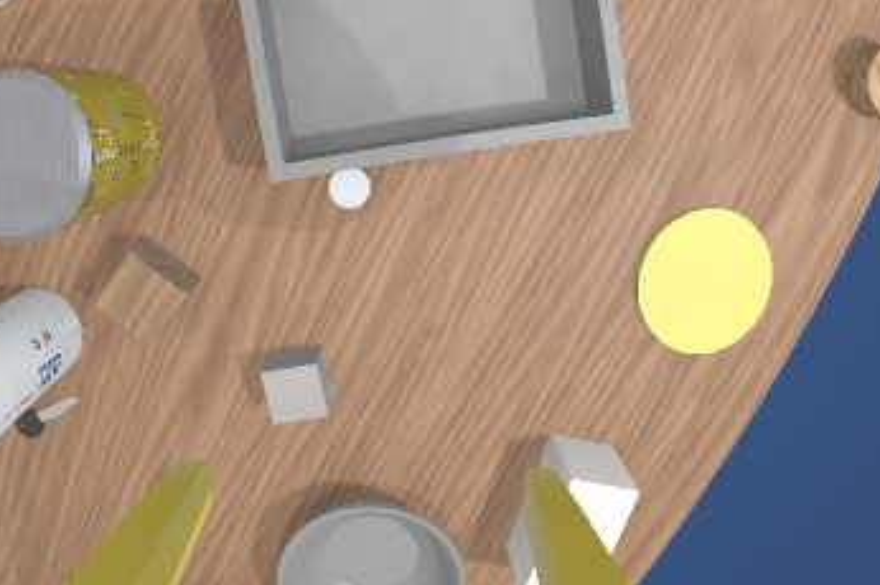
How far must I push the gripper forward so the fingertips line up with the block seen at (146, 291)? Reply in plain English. About 9.9 inches along the axis.
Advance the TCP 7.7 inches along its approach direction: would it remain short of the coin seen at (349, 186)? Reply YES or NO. YES
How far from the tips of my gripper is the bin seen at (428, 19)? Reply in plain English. The bin is 12.2 inches away.
